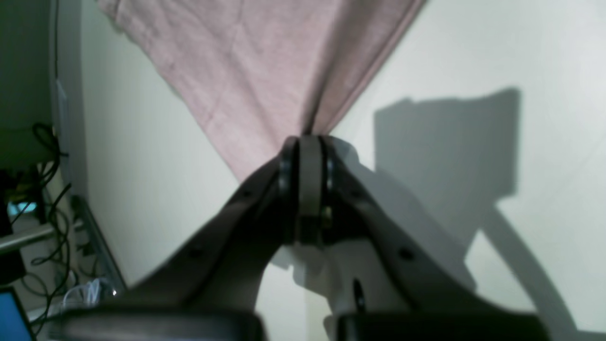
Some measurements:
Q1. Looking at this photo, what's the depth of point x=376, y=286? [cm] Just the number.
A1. 6.6

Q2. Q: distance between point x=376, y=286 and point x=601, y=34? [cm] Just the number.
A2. 10.3

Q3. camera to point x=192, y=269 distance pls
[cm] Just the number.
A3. 5.7

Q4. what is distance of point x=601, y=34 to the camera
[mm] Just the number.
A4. 77

